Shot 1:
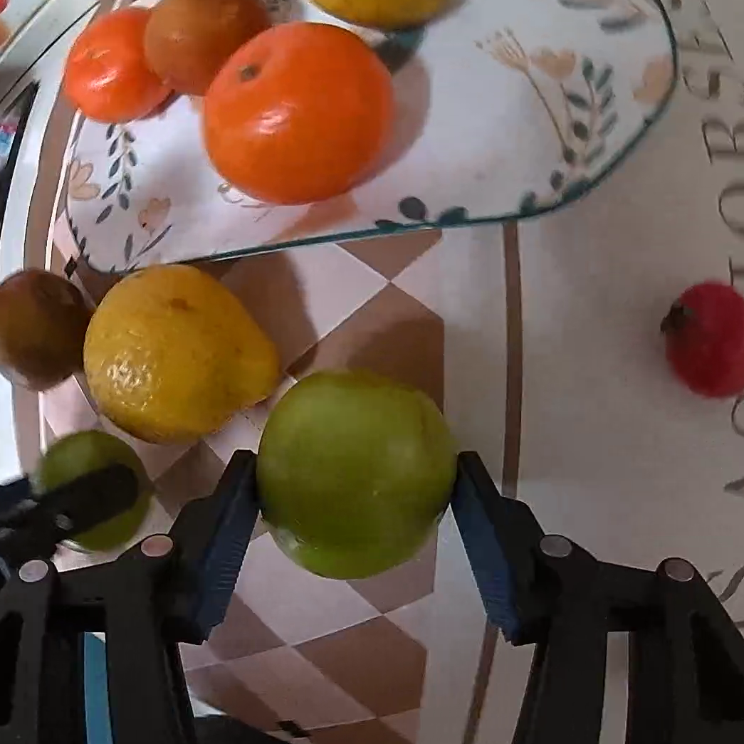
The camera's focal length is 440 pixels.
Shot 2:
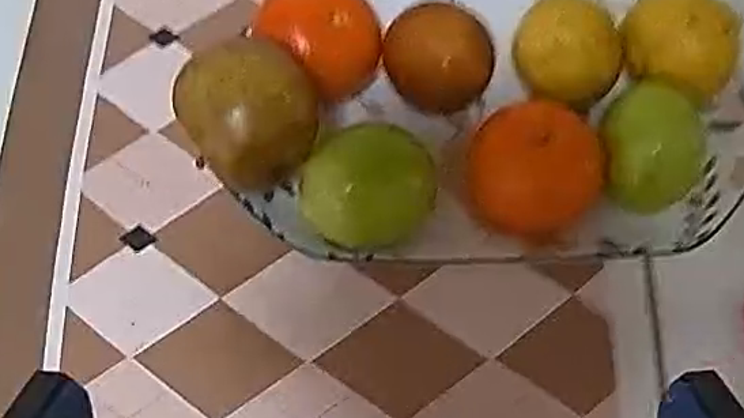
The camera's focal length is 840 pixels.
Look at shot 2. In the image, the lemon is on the right.
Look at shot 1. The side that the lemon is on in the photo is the left.
